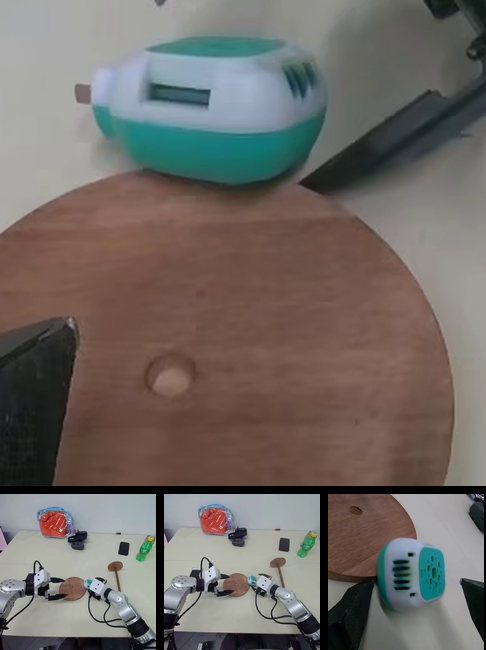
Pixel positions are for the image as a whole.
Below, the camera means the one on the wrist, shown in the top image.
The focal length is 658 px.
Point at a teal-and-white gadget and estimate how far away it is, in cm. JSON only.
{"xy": [208, 108], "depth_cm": 18.5}
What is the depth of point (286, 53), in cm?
19.0
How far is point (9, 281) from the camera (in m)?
0.186
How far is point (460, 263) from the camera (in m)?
0.199
